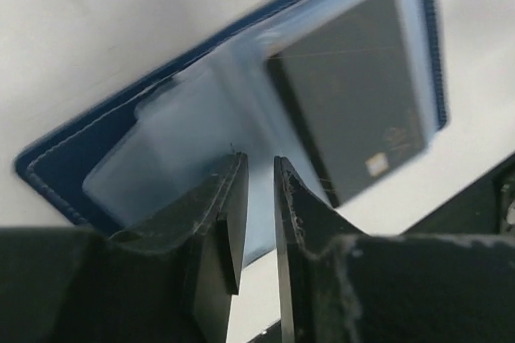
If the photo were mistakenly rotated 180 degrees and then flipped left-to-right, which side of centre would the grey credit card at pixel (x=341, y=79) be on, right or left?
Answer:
right
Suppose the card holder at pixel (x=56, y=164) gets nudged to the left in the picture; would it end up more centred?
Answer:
no
